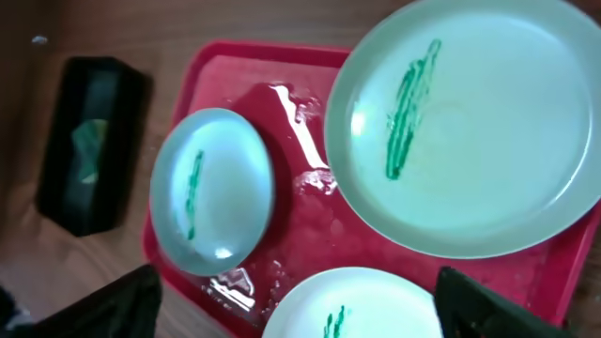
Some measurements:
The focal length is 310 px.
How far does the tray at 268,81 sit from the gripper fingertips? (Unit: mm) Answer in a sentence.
The gap from the gripper tips to the tray at 268,81 is around 271mm.
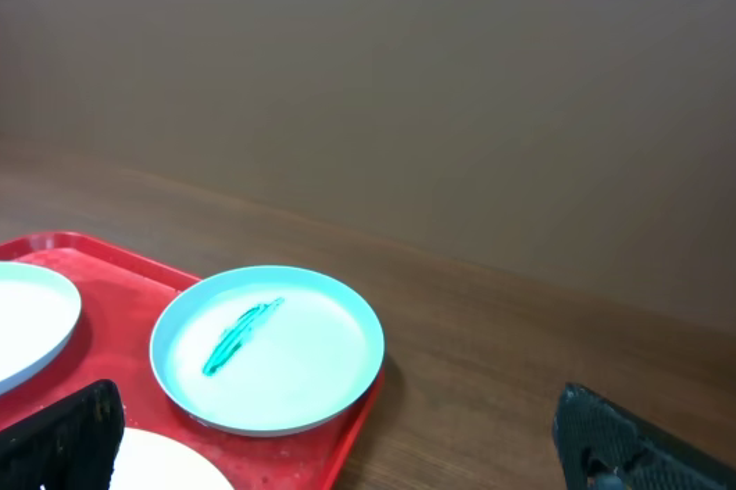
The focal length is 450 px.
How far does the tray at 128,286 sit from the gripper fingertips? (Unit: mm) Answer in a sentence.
The gap from the gripper tips to the tray is around 403mm.
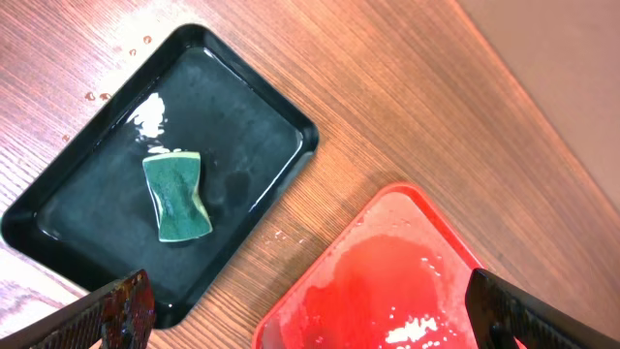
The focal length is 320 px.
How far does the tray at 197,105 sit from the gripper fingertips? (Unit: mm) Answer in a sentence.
The gap from the gripper tips to the tray at 197,105 is around 305mm.
